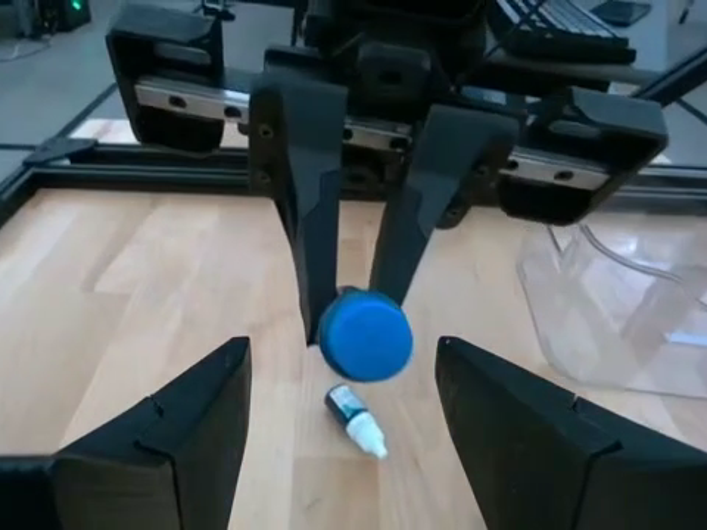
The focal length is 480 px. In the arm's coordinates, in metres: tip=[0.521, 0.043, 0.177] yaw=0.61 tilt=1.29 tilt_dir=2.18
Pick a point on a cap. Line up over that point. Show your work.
Cap: at (364, 331)
Going straight down, the gripper lands at: (342, 353)
Error right in the image ≈ 0.003 m
Error up in the image ≈ -0.006 m (as if seen from straight overhead; perspective puts the point's pixel above the landing spot)
Image right, in the arm's axes = (cos(yaw), sin(yaw)) = (cos(0.61), sin(0.61)) = (0.820, 0.573)
Image up, in the arm's axes = (-sin(yaw), cos(yaw)) = (-0.573, 0.820)
Move = error right · image right + error up · image up = 0.003 · (0.820, 0.573) + (-0.006) · (-0.573, 0.820) = (0.006, -0.003) m
Goal = tip + move = (0.521, 0.043) + (0.006, -0.003) = (0.527, 0.040) m
Distance to move = √(0.006² + (-0.003)²) = 0.007 m
Already lined up (within 0.02 m)? 0.007 < 0.02, so yes
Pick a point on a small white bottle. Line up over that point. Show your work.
Small white bottle: at (348, 410)
Going straight down, the gripper lands at: (342, 353)
Error right in the image ≈ 0.019 m
Error up in the image ≈ 0.102 m (as if seen from straight overhead; perspective puts the point's pixel below the landing spot)
Image right, in the arm's axes = (cos(yaw), sin(yaw)) = (cos(0.61), sin(0.61)) = (0.820, 0.573)
Image up, in the arm's axes = (-sin(yaw), cos(yaw)) = (-0.573, 0.820)
Move = error right · image right + error up · image up = 0.019 · (0.820, 0.573) + 0.102 · (-0.573, 0.820) = (-0.043, 0.095) m
Goal = tip + move = (0.521, 0.043) + (-0.043, 0.095) = (0.478, 0.138) m
Distance to move = √((-0.043)² + 0.095²) = 0.104 m
Already lined up (within 0.02 m)? 0.104 ≥ 0.02, so no
